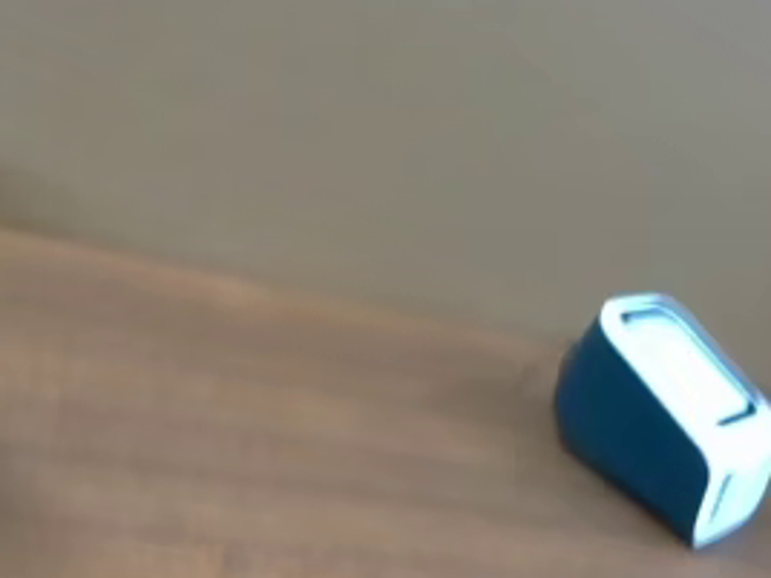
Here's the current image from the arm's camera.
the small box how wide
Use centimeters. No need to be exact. 13
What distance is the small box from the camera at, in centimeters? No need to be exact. 49
